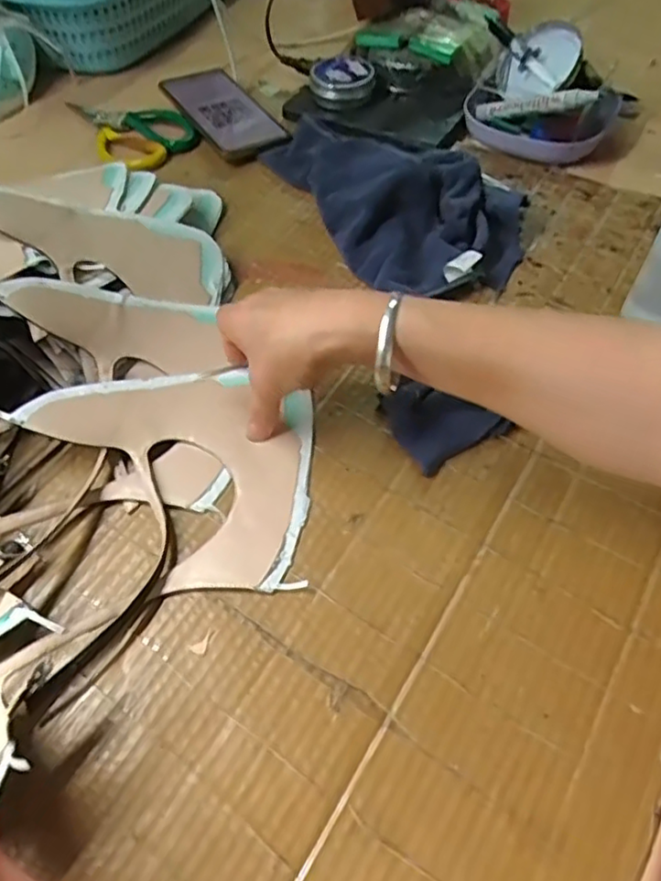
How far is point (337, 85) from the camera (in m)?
0.659
